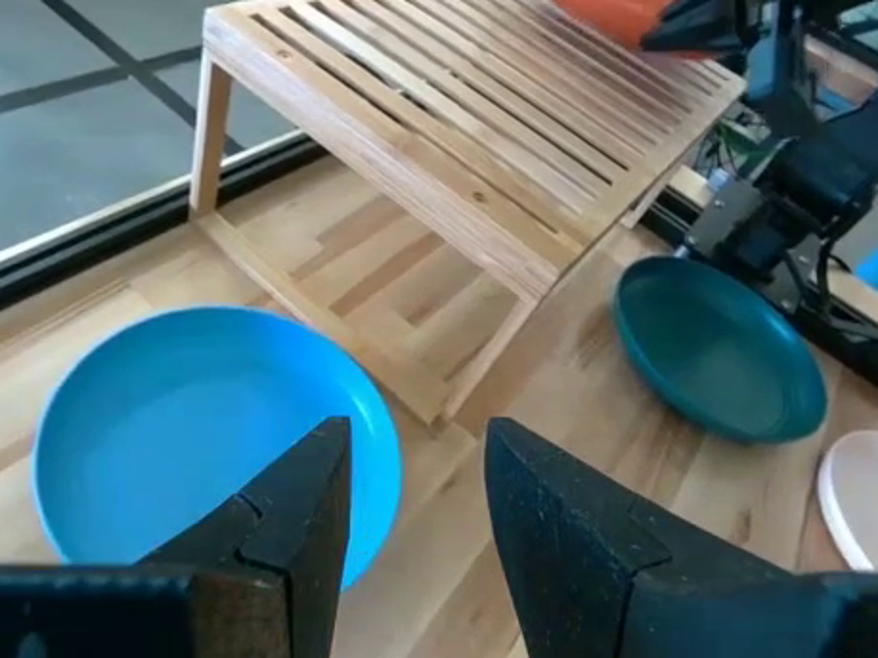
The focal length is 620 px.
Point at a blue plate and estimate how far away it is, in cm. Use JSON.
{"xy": [190, 398], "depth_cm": 38.3}
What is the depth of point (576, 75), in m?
0.446
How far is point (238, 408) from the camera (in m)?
0.390
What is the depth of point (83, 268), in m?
0.422
